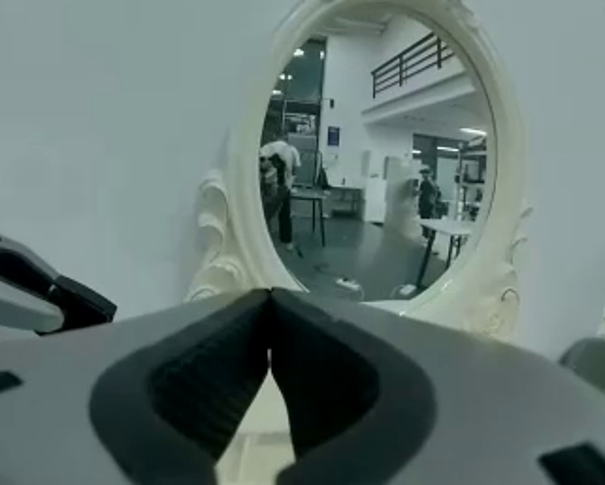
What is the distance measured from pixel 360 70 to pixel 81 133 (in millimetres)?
566

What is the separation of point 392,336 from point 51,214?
2.214 feet

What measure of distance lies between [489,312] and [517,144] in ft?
1.092

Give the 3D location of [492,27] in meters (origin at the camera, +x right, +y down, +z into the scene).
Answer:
(0.435, -0.424, 0.445)

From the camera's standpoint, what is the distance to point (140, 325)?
8.1cm

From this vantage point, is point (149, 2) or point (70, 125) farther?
point (70, 125)

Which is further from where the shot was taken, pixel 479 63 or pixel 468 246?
pixel 468 246

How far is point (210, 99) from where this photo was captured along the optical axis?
0.447 metres

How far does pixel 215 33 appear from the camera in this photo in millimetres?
411

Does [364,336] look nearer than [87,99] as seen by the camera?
Yes

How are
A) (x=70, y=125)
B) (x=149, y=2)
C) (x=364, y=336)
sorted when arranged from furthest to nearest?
(x=70, y=125)
(x=149, y=2)
(x=364, y=336)

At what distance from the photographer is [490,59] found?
41.3 cm

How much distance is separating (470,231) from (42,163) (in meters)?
0.904

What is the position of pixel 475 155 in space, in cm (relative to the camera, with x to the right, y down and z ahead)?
(35.9, -15.6, 52.6)

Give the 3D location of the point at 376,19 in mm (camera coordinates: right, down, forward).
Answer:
(148, -390, 407)

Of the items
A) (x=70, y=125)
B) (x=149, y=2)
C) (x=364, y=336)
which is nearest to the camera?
(x=364, y=336)

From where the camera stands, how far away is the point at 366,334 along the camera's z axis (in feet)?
0.274

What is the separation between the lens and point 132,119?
0.442 meters

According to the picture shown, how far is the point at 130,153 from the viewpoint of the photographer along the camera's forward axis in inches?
18.10

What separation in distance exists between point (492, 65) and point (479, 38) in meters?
0.056

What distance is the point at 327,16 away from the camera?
1.195 ft

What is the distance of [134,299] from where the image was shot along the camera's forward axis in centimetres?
53.8

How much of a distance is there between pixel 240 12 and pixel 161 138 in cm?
28.9
